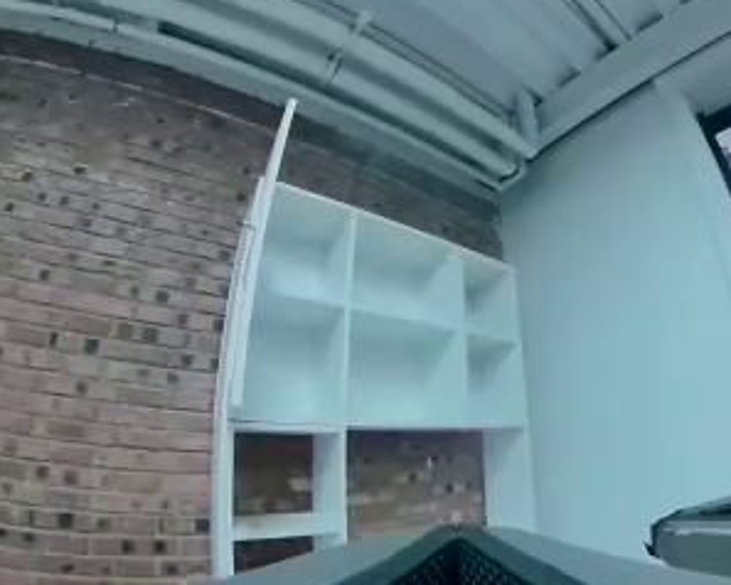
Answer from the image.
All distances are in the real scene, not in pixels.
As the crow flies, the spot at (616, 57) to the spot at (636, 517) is 6.7 feet.
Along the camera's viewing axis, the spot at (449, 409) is 3.9 feet out.
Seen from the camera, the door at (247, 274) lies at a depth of 2.2 feet.
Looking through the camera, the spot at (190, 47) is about 4.3 feet away.
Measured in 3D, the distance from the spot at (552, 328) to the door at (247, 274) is 4.5 feet.
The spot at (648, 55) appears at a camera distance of 4.0 feet.
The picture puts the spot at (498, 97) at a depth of 6.0 feet.
